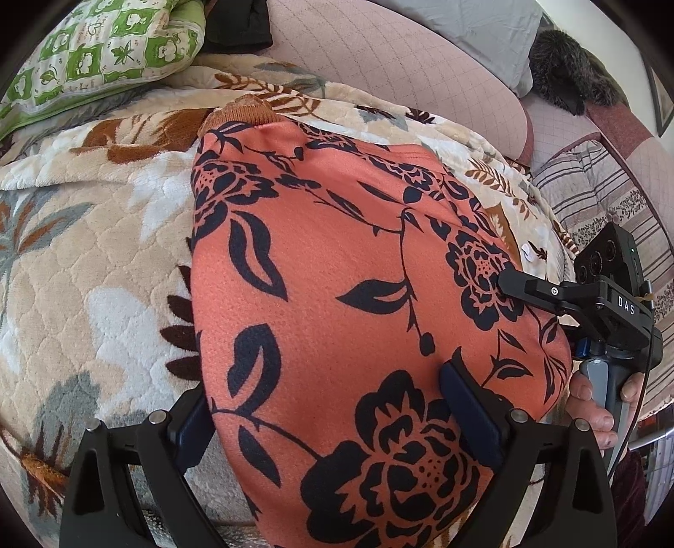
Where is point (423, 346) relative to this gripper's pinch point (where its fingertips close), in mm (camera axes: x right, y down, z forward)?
(36, -12, -30)

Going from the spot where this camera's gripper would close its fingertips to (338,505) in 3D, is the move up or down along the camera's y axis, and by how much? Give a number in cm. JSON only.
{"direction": "down", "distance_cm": 3.2}

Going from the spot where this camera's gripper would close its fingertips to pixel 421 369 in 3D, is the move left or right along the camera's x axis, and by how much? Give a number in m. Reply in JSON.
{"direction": "right", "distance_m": 0.035}

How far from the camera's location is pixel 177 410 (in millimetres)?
71

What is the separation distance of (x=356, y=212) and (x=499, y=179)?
44.5 cm

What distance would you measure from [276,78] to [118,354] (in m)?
0.361

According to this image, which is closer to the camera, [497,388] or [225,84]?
[497,388]

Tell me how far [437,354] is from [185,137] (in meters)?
0.232

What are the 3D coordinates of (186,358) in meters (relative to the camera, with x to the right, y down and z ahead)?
(-0.073, 0.033, 0.108)

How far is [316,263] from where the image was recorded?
0.091 meters

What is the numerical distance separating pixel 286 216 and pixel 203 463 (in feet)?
0.382

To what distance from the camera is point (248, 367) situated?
7.2 centimetres

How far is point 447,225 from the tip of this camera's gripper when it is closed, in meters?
0.105

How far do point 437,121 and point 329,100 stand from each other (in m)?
0.215

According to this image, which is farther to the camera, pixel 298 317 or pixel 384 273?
pixel 384 273

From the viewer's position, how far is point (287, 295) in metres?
0.083

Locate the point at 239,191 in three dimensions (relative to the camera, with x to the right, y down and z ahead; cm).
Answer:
(-4.1, -4.2, 9.9)

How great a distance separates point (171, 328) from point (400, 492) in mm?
125

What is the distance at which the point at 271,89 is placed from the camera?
25.4cm

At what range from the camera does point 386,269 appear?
4.09 inches

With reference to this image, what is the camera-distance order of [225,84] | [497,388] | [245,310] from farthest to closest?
[225,84]
[497,388]
[245,310]

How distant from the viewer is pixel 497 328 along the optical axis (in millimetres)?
130

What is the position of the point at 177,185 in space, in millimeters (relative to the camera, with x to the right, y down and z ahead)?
(-109, -72, 143)

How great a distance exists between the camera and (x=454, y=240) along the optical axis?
0.142 m

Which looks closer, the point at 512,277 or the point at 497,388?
the point at 497,388

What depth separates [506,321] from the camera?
13.5 centimetres

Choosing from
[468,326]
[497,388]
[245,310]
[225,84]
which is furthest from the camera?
[225,84]
